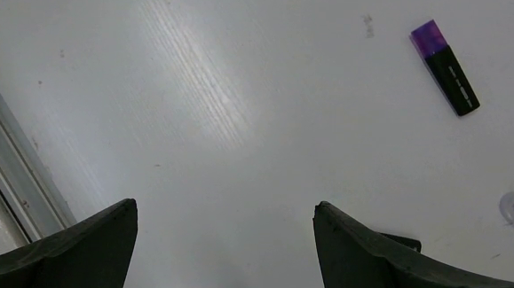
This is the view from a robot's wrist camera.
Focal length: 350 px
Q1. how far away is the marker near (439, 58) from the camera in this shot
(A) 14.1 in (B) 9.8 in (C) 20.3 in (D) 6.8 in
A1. (A)

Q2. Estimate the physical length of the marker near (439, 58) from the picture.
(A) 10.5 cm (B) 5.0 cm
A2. (A)

